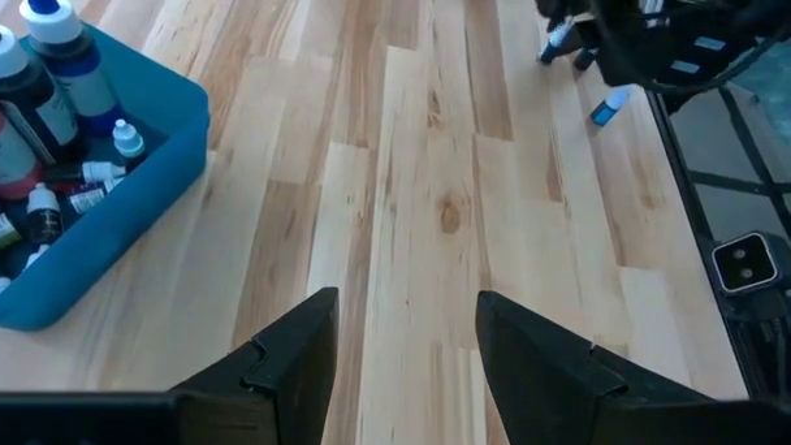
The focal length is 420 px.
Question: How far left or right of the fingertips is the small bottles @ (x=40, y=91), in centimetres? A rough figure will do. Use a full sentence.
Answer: Centering the tool tip on the small bottles @ (x=40, y=91) calls for a sideways translation of 22 cm to the left.

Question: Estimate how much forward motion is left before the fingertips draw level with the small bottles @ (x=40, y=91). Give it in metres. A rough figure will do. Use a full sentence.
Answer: Measured along the approach axis, the fingertips are short of the small bottles @ (x=40, y=91) by 0.18 m.

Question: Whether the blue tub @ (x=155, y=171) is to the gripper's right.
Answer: No

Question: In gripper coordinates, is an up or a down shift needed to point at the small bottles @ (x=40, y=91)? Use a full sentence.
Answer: To aim directly at the small bottles @ (x=40, y=91), the end effector must shift, in its own frame, up.

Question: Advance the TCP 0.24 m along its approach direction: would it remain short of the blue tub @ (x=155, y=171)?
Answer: No

